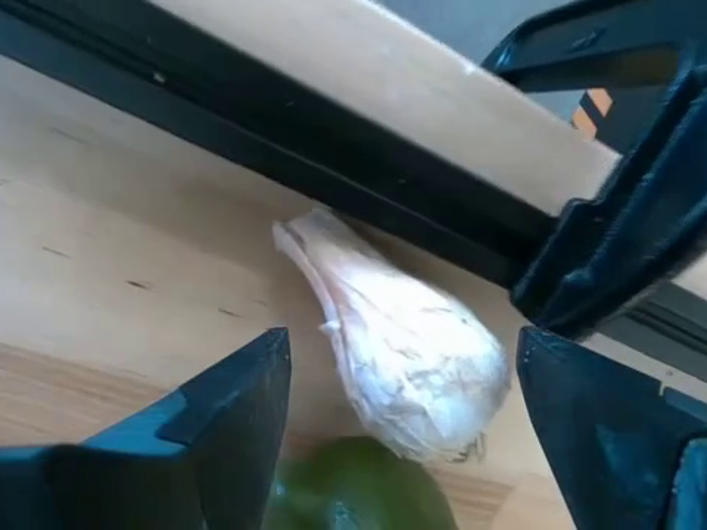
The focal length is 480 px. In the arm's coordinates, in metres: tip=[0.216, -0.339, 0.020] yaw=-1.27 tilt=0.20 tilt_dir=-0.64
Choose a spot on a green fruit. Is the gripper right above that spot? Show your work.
Green fruit: at (360, 483)
Going straight down, the gripper lands at: (415, 347)
Offset right in the image ≈ -0.012 m
Offset up in the image ≈ -0.039 m
Image right, in the arm's axes = (cos(yaw), sin(yaw)) = (cos(-1.27), sin(-1.27)) = (0.296, -0.955)
Image up, in the arm's axes = (-sin(yaw), cos(yaw)) = (0.955, 0.296)
Move = offset right × image right + offset up × image up = -0.012 × (0.296, -0.955) + (-0.039) × (0.955, 0.296) = (-0.041, 0.000) m
Goal = tip + move = (0.216, -0.339) + (-0.041, 0.000) = (0.175, -0.339) m
Distance to move = √((-0.041)² + 0.000²) = 0.041 m
Lined up (within 0.02 m)? 0.041 ≥ 0.02, so no
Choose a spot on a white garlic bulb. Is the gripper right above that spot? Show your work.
White garlic bulb: at (402, 354)
Going straight down, the gripper lands at: (415, 347)
Offset right in the image ≈ -0.005 m
Offset up in the image ≈ 0.003 m
Image right, in the arm's axes = (cos(yaw), sin(yaw)) = (cos(-1.27), sin(-1.27)) = (0.296, -0.955)
Image up, in the arm's axes = (-sin(yaw), cos(yaw)) = (0.955, 0.296)
Move = offset right × image right + offset up × image up = -0.005 × (0.296, -0.955) + 0.003 × (0.955, 0.296) = (0.001, 0.006) m
Goal = tip + move = (0.216, -0.339) + (0.001, 0.006) = (0.217, -0.333) m
Distance to move = √(0.001² + 0.006²) = 0.006 m
Lined up (within 0.02 m)? 0.006 < 0.02, so yes
